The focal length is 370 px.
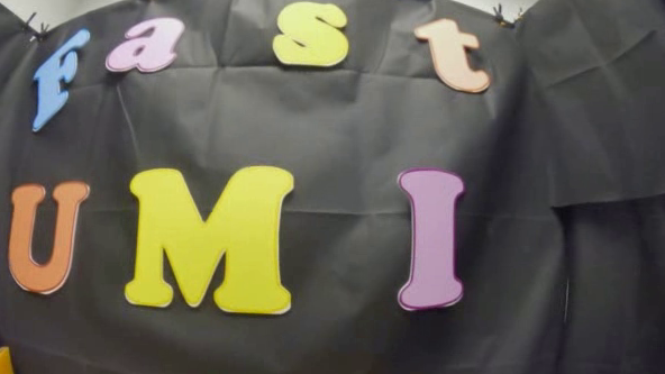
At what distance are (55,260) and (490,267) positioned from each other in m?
1.015

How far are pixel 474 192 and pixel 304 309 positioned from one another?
1.582 ft

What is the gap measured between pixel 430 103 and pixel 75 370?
110.8 cm

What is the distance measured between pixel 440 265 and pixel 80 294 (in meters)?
0.804

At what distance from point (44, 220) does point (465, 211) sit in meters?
0.988

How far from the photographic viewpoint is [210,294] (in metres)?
0.681

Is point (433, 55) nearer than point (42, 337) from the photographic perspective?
No

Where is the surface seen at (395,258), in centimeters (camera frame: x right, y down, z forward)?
(13.1, 16.0, 73.2)

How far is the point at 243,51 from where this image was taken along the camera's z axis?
2.783 feet

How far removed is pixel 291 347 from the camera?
656mm

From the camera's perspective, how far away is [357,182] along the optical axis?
771mm

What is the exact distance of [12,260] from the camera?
0.645 m

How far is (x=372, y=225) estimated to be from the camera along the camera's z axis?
2.445ft

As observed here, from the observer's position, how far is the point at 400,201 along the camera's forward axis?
2.533ft

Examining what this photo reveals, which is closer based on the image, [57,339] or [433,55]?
[57,339]

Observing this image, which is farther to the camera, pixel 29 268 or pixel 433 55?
pixel 433 55

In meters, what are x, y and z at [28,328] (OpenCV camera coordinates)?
(-0.746, 0.338, 0.612)

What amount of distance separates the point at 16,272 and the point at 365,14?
117.5 centimetres

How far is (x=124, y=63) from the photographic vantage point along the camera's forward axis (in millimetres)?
835

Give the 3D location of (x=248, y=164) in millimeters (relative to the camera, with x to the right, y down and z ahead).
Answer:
(-171, -58, 761)

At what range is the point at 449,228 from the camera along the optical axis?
0.771 metres
